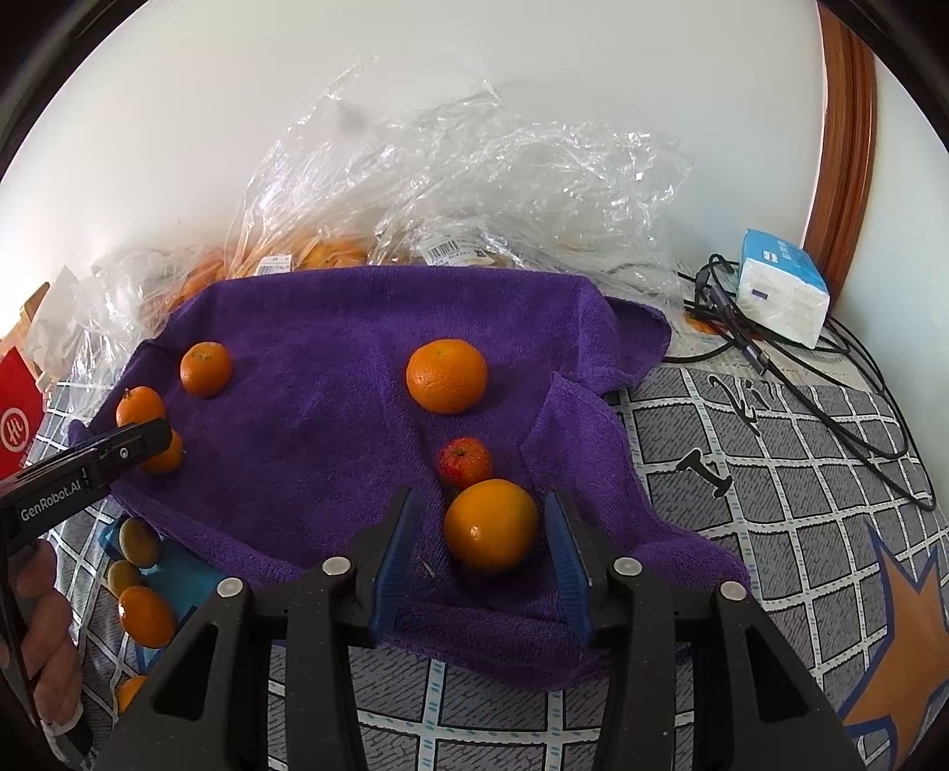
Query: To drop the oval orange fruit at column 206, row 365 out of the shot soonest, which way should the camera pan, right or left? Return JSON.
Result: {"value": "right"}
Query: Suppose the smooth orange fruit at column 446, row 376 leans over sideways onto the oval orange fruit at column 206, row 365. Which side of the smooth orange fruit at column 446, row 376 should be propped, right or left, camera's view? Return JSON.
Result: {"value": "left"}
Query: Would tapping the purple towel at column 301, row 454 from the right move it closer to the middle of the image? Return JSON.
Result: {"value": "no"}
